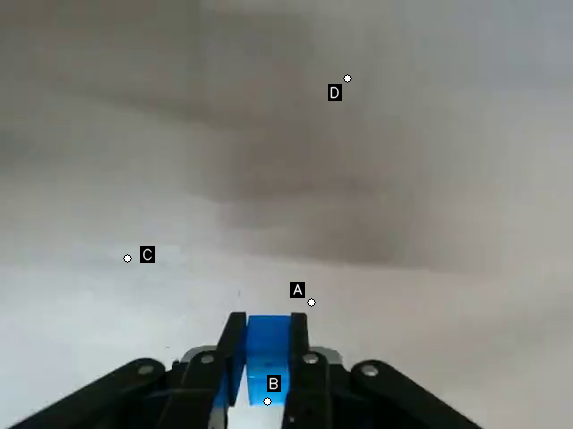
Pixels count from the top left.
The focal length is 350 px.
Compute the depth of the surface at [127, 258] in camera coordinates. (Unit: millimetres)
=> around 232 mm
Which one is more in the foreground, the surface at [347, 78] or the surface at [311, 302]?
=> the surface at [347, 78]
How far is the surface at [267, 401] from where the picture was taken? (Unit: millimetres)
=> around 138 mm
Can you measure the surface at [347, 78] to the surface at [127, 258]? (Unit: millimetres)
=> around 178 mm
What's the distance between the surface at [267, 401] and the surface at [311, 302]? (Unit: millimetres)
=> around 122 mm
